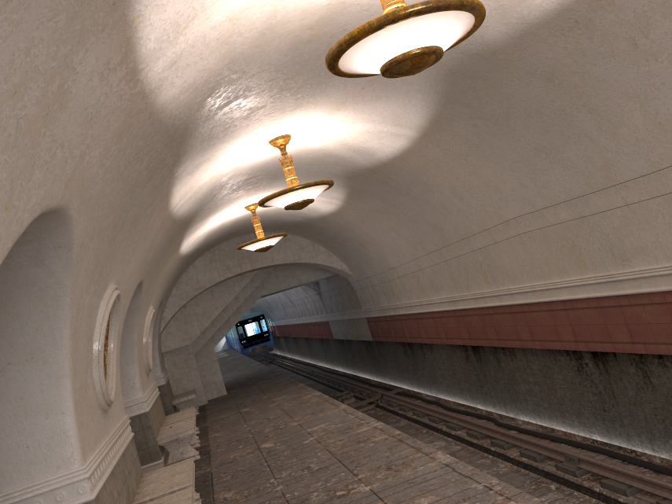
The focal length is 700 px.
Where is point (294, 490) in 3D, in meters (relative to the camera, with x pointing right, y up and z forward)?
(-0.45, -2.58, 7.63)

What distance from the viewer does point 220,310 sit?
61.9 ft

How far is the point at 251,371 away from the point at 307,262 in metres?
8.60

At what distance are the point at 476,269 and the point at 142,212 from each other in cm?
598

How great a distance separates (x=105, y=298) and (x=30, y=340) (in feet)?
5.12

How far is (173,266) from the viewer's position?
1388 centimetres

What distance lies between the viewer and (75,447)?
5.30m

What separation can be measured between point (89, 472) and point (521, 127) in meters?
5.32

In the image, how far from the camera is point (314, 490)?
739 centimetres

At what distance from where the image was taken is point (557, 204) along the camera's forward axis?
26.7 ft

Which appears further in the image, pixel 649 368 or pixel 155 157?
pixel 649 368

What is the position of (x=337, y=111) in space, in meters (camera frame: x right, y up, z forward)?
(0.02, 1.67, 8.23)

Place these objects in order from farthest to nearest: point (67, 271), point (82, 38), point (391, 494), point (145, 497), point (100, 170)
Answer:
point (145, 497) → point (391, 494) → point (67, 271) → point (100, 170) → point (82, 38)

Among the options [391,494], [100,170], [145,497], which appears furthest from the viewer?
[145,497]

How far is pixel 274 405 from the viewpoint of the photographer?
1479cm

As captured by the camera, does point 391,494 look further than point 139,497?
No

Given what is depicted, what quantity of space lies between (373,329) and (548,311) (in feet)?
32.6

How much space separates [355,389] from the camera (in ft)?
66.0

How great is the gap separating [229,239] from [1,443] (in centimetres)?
1306

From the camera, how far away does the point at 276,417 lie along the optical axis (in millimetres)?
13035

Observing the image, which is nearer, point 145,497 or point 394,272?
point 145,497

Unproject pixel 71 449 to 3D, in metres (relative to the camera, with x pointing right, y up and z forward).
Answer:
(-1.98, -1.48, 5.29)

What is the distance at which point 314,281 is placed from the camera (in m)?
23.0
